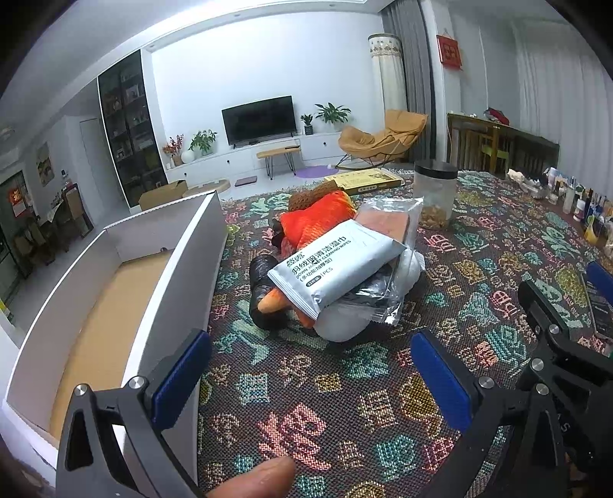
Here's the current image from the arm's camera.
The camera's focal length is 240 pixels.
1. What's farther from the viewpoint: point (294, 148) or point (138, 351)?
point (294, 148)
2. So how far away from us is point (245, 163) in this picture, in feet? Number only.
8.7
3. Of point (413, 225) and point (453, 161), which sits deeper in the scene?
point (453, 161)
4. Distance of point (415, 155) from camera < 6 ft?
no
